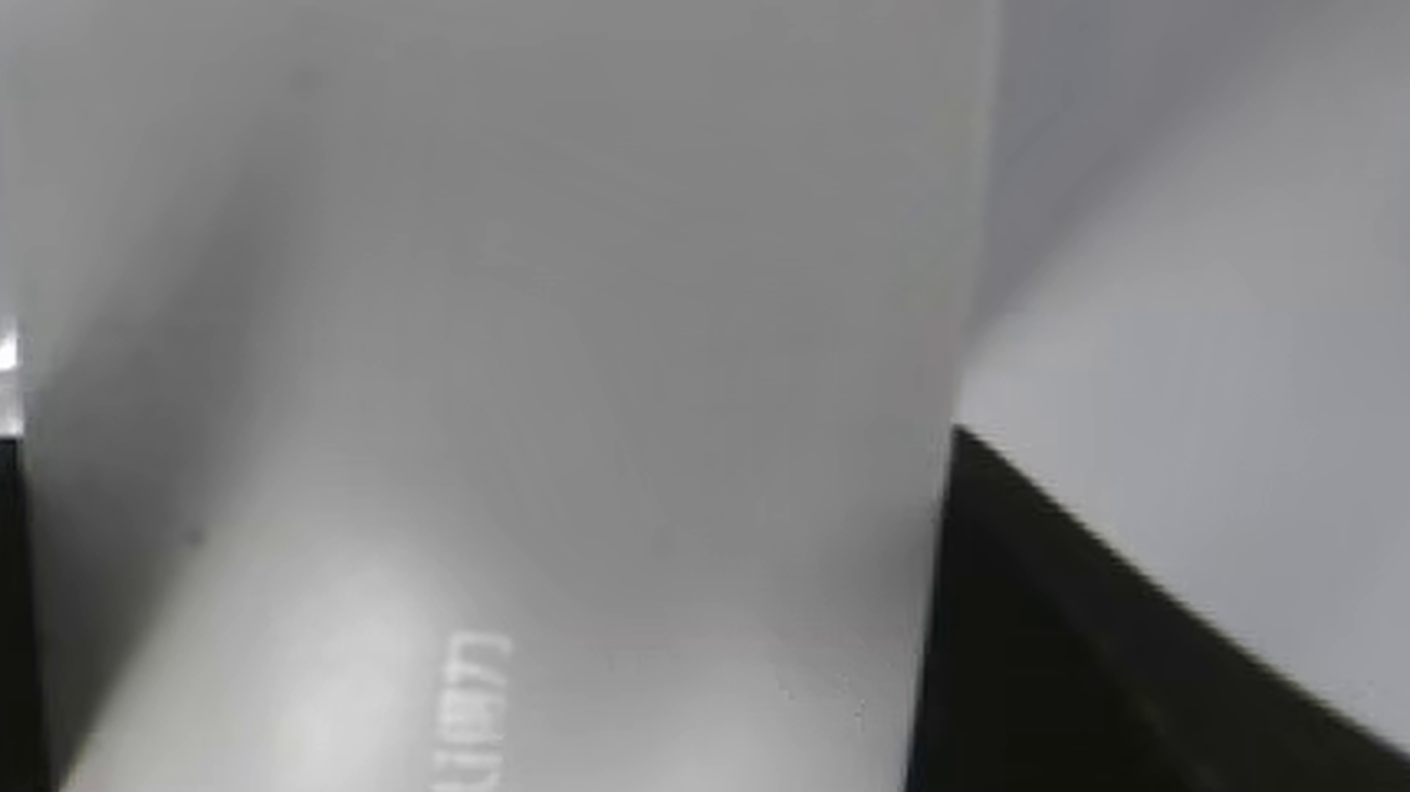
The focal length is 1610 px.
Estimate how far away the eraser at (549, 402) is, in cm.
10.5
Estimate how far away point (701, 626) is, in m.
0.11
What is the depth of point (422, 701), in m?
0.11
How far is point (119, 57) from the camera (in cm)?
10.0
